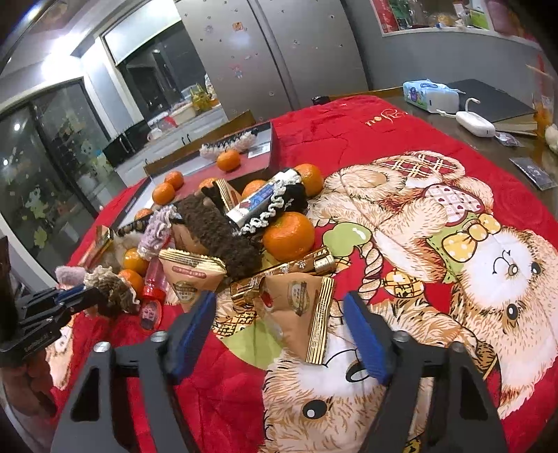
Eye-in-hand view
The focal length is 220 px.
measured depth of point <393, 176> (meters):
0.202
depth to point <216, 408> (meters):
0.096
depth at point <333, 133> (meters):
0.334
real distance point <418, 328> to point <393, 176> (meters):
0.159
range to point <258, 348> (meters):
0.123
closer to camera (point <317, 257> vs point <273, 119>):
point <317, 257>
